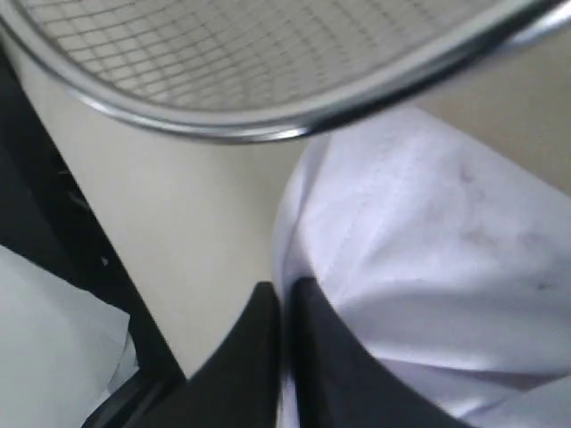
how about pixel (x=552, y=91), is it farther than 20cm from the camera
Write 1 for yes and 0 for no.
0
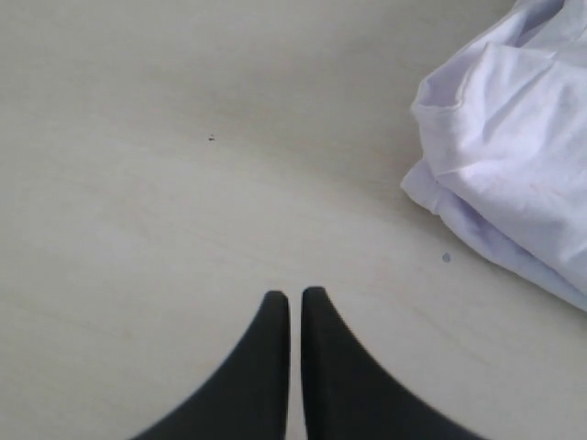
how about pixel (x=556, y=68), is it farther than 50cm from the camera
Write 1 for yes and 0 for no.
0
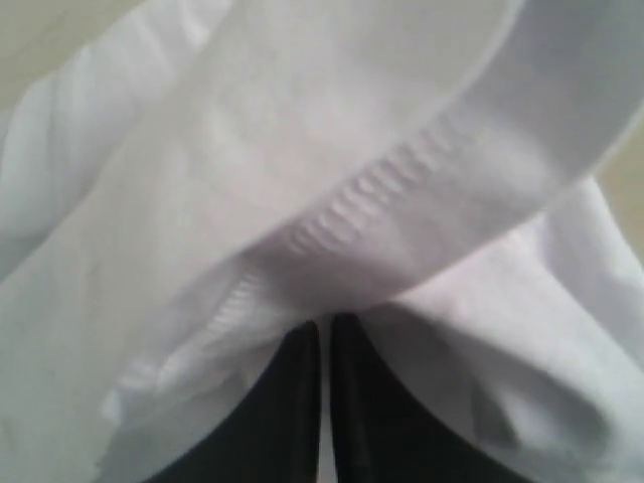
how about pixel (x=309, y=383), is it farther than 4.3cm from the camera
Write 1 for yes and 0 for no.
1
